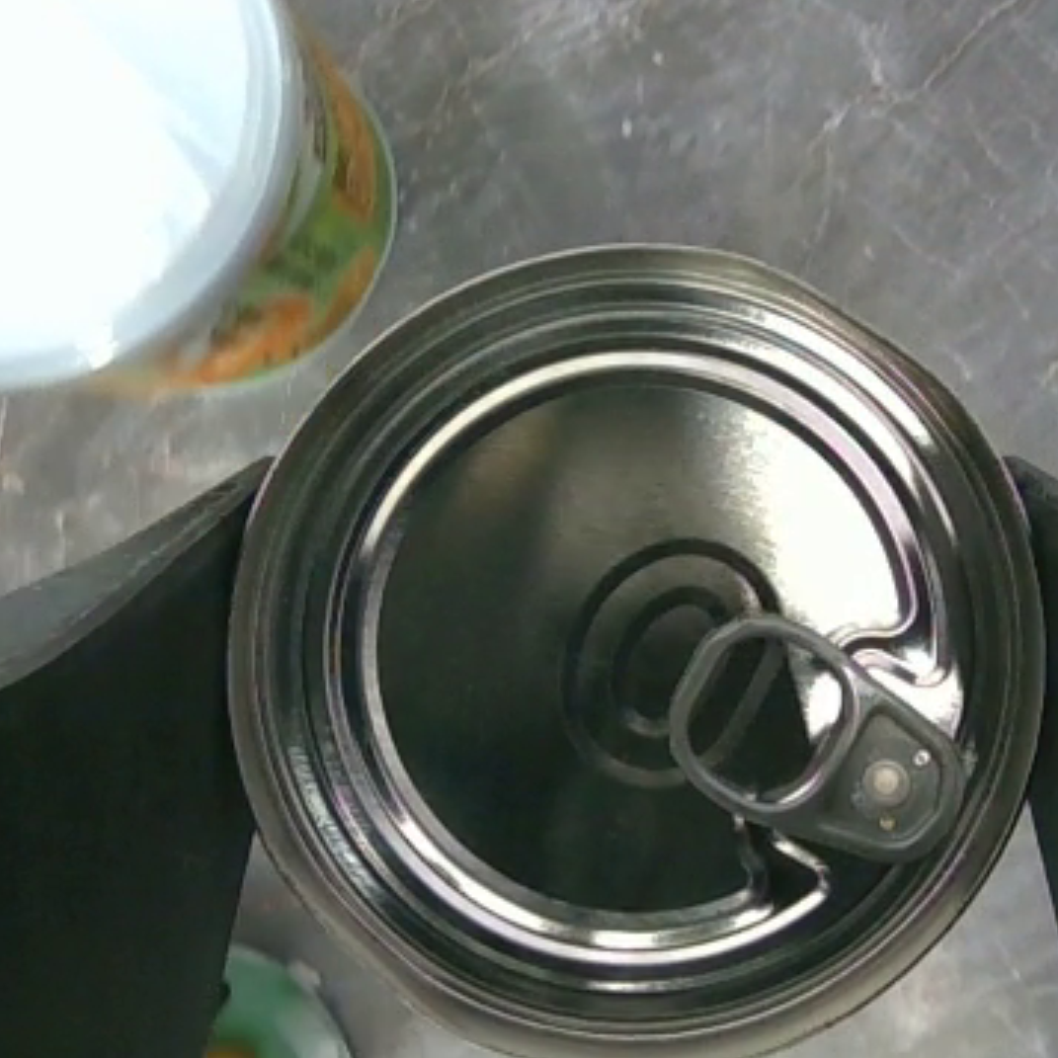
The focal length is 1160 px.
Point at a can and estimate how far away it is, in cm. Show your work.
Position in the image: (635, 623)
Opposite edges: (337, 382), (939, 936)
Size in the image = sqrt((939 - 337)^2 + (936 - 382)^2) = 818 px
True size: about 8.1 cm
Distance from the camera = focal length * true size / size in the image = 1160 * 8.1 / 818 = 11.5 cm
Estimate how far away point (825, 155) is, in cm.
23.4
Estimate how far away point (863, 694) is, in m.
0.108
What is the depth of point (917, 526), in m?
0.117
